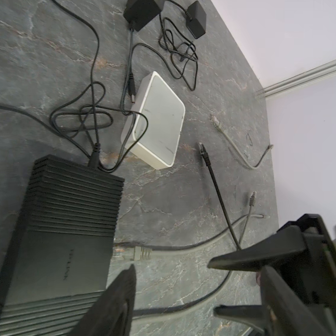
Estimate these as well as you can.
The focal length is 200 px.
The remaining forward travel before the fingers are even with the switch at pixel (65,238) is 49 millimetres.
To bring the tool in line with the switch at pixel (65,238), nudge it left.
